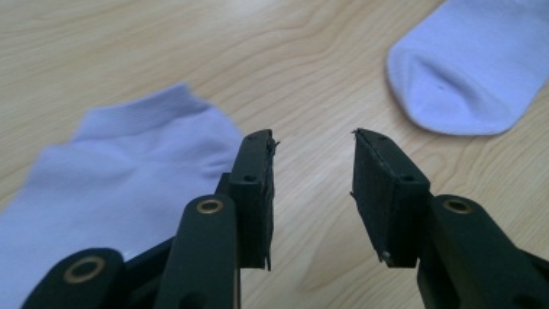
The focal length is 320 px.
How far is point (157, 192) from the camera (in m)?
0.15
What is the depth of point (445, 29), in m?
0.21
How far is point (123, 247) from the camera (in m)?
0.14
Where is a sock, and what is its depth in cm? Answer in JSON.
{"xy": [474, 61], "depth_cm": 19.7}
